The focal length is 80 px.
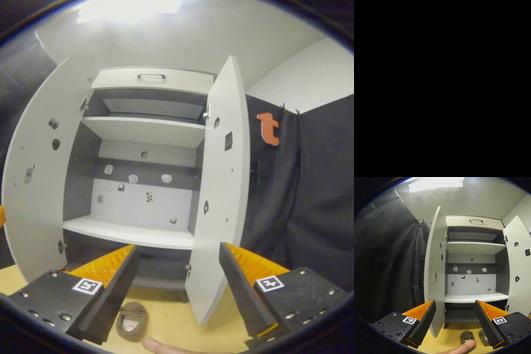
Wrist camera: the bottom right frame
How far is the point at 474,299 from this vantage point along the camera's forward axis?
47.0 cm

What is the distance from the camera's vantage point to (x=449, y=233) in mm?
691

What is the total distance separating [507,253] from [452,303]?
2.331 ft

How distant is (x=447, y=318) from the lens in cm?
46.2

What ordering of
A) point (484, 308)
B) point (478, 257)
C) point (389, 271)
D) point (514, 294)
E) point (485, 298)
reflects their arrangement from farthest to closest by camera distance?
1. point (478, 257)
2. point (389, 271)
3. point (485, 298)
4. point (514, 294)
5. point (484, 308)

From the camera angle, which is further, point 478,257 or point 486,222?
point 478,257

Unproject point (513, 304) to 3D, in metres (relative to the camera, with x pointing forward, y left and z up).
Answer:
(0.290, -0.449, -0.296)

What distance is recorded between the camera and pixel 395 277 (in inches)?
25.29

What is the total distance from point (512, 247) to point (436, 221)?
0.518 meters

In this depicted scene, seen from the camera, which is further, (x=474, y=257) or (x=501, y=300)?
(x=474, y=257)

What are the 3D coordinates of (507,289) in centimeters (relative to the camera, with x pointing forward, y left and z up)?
(42.8, -48.9, -21.8)

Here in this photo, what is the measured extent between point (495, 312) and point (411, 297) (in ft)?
2.776

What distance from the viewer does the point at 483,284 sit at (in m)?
0.690

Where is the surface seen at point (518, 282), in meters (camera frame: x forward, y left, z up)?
(0.302, -0.455, -0.120)

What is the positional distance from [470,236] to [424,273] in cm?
66.1

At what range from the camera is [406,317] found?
0.071 m

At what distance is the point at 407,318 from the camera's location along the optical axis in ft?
0.227

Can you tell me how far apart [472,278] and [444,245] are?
0.464 meters

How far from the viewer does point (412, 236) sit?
0.891 meters

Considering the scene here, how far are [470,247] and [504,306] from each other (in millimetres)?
629

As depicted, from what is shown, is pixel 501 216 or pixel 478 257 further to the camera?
pixel 501 216

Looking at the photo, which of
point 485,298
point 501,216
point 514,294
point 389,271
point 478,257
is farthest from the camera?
point 501,216

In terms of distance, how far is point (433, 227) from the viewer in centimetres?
27.8
